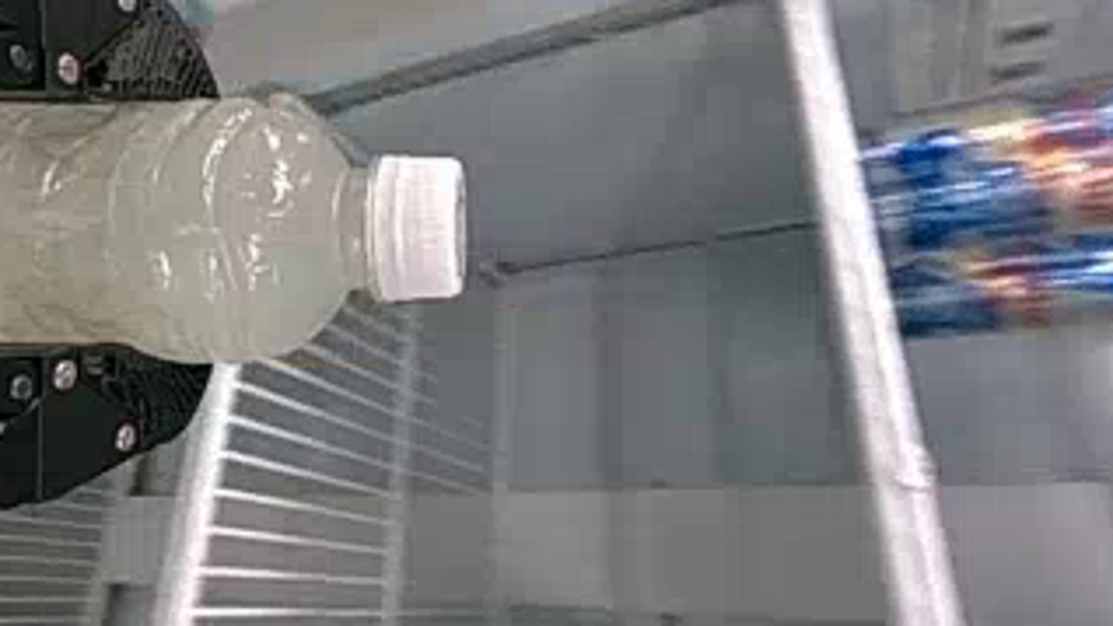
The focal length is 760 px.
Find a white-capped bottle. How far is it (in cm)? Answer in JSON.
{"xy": [61, 229], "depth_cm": 14.1}
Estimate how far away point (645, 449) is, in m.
0.61
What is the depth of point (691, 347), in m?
0.62
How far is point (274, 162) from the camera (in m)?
0.15
